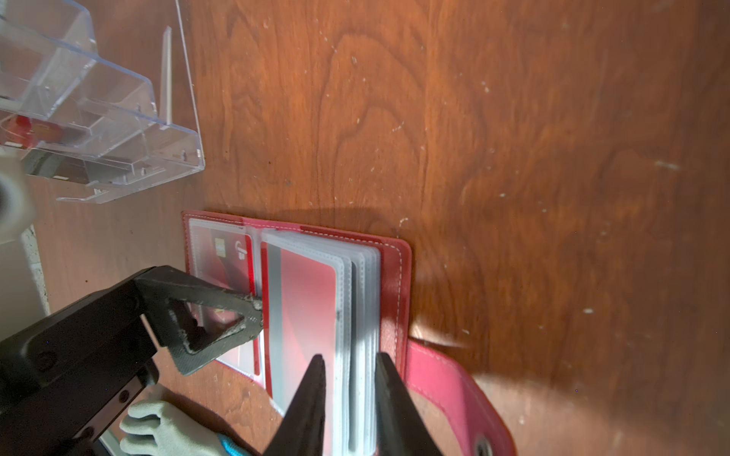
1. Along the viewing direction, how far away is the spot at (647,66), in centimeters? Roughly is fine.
7cm
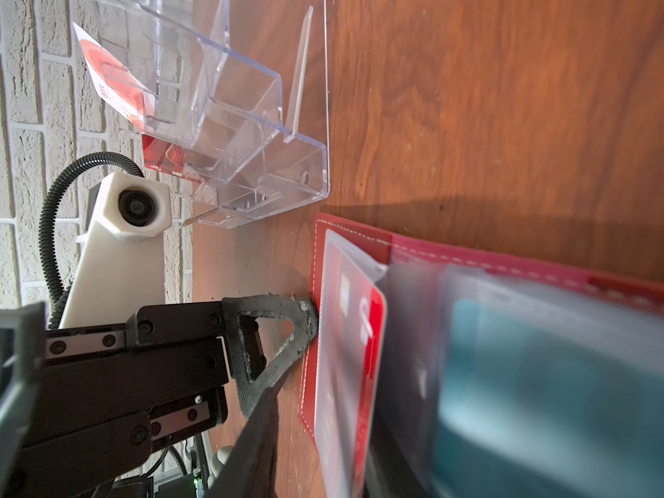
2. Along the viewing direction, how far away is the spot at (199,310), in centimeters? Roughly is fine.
16cm
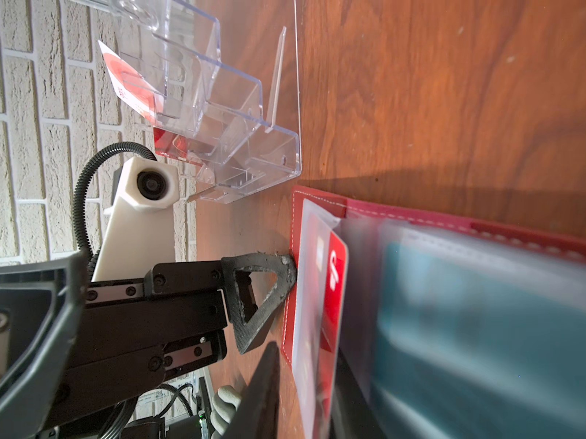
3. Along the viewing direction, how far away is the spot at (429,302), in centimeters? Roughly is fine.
7cm
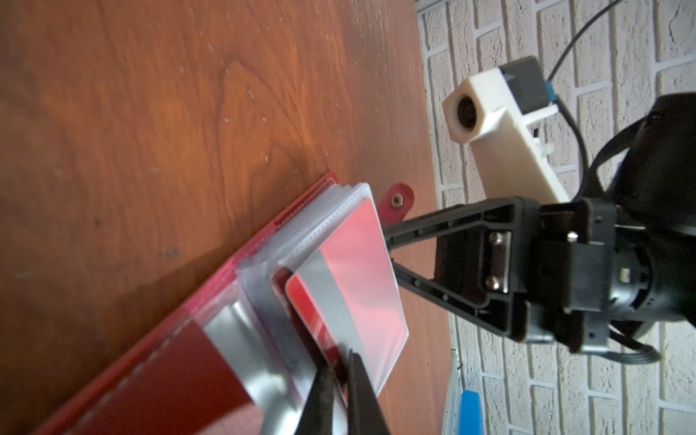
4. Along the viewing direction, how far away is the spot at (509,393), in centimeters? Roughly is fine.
56cm
